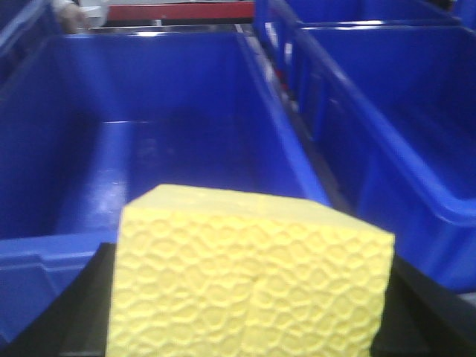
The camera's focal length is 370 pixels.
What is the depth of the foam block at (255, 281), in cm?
7.9
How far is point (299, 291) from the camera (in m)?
0.08
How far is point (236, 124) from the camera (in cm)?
71.8
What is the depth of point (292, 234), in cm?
7.9
